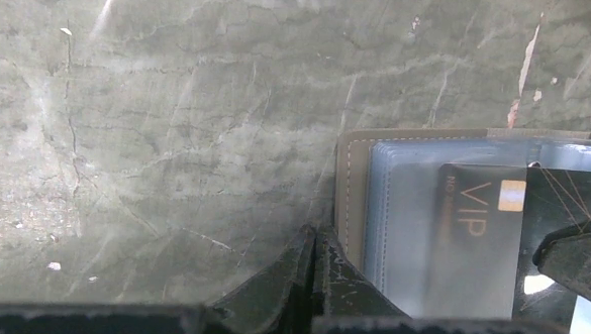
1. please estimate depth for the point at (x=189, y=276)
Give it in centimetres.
About 14.6 cm
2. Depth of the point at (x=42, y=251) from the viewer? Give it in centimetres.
About 13.4 cm
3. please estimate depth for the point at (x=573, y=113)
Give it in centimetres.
About 16.5 cm
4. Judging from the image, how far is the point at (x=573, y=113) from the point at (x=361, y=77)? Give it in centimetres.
About 9.3 cm
